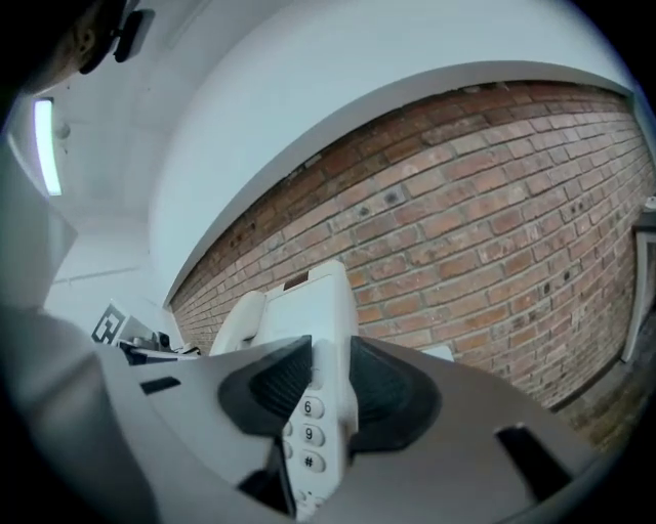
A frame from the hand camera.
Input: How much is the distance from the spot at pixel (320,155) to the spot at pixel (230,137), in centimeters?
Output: Measured in 3D, the distance from the spot at pixel (320,155) to the spot at pixel (230,137) is 41.2cm.
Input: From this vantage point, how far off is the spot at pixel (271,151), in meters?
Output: In this image, the depth of the spot at pixel (271,151) is roughly 0.389m.
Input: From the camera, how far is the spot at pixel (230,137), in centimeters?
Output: From where the picture was taken, the spot at pixel (230,137) is about 47.8cm away.
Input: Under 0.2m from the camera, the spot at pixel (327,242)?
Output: No
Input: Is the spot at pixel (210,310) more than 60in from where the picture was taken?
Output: No
